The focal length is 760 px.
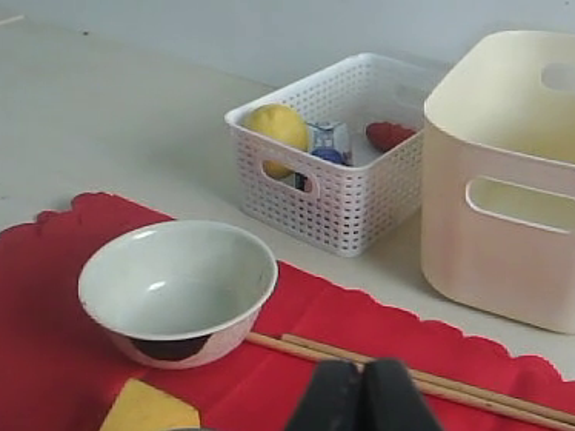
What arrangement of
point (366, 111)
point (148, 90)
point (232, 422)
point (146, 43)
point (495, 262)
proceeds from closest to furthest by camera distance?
1. point (232, 422)
2. point (495, 262)
3. point (366, 111)
4. point (148, 90)
5. point (146, 43)

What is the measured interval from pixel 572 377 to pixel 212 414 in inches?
9.42

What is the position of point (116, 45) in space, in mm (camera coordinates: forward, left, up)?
(1046, 229, 229)

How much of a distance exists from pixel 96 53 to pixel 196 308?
580 millimetres

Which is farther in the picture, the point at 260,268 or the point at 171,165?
the point at 171,165

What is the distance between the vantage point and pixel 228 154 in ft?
2.550

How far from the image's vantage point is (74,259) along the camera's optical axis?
61.3cm

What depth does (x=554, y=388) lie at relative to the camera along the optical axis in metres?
0.487

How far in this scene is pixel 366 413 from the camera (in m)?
0.098

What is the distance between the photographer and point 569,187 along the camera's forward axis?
461 millimetres

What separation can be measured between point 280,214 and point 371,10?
0.909 ft

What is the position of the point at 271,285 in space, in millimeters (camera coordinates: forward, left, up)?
(497, 10, -46)

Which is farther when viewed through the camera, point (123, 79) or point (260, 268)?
point (123, 79)

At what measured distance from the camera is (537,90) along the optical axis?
2.249ft

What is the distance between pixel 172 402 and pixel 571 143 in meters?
0.445

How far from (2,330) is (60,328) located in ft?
0.129

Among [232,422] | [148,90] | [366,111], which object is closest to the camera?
[232,422]

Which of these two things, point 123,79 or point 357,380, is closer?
point 357,380

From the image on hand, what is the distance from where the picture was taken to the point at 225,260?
1.835 feet

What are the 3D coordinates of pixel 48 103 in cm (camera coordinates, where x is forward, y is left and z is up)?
(88.6, 26.8, 12.6)

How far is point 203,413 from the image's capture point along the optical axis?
1.566ft

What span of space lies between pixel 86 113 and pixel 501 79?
1.499ft

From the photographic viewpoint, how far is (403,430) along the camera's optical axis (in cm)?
9.2
